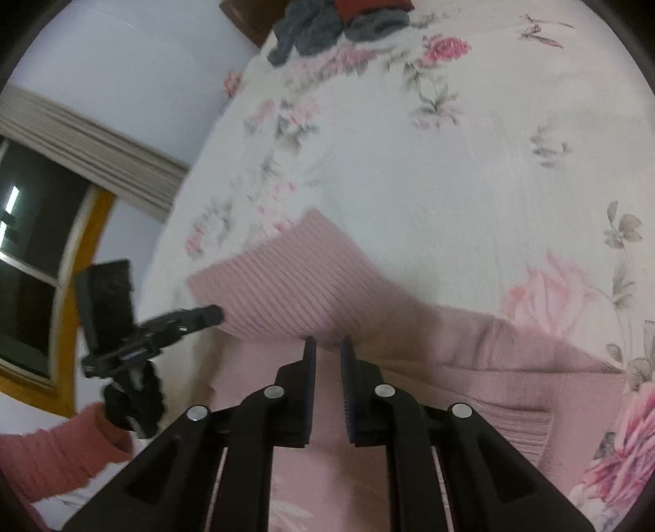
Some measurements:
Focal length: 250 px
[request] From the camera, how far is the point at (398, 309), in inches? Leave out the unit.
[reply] 7.6
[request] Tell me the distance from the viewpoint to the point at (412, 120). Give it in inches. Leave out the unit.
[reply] 11.0
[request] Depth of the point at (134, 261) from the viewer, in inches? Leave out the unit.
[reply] 43.0
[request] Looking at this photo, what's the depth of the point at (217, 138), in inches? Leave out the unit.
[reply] 31.0
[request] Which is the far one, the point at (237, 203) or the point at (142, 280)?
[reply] point at (142, 280)
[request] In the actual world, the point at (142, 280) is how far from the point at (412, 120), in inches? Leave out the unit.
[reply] 58.1
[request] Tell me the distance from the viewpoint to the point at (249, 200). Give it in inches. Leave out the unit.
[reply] 19.0
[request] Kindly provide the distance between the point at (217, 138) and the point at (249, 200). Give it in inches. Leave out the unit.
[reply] 21.6
